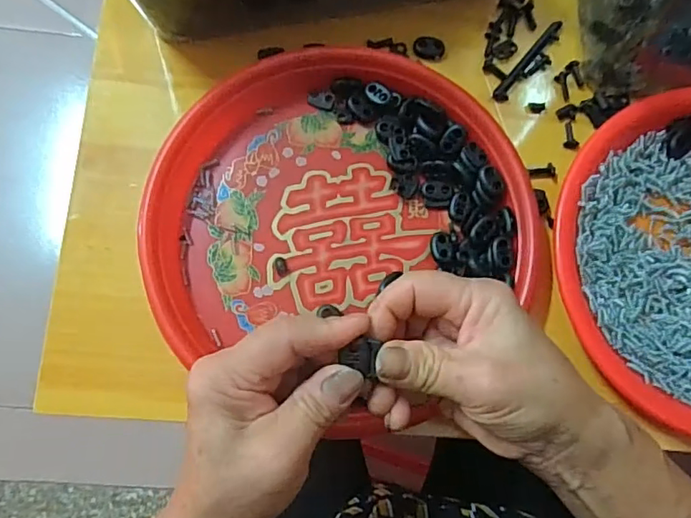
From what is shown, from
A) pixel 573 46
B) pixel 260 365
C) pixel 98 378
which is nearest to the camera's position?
pixel 260 365

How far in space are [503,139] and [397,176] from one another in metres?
0.072

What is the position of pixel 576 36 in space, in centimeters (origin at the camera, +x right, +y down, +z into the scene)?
(16.8, -16.2, 39.2)

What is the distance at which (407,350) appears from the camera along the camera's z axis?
24.8cm

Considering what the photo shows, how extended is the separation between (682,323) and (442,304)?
0.190m

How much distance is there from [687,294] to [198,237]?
0.319 meters

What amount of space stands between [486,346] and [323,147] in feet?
0.607

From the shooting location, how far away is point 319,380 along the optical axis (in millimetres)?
245

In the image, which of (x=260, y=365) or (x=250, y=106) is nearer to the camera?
(x=260, y=365)

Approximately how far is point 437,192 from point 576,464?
182 mm

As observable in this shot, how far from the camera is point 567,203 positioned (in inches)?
13.59

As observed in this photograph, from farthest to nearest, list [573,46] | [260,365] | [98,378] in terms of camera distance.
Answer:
[573,46] → [98,378] → [260,365]

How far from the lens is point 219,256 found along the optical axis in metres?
0.345

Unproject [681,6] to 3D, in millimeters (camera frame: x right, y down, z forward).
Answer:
(218, -164, 349)

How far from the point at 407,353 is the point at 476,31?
26.0cm

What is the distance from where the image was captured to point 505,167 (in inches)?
13.62

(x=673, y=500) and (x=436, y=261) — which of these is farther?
(x=436, y=261)

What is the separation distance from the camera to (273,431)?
22.9cm

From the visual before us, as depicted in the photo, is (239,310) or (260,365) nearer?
(260,365)

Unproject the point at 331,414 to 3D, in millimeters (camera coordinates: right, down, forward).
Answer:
(-6, 70, 242)

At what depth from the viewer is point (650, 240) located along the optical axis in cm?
35.8

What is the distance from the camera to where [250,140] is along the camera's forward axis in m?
0.361

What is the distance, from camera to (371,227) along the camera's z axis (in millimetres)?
354
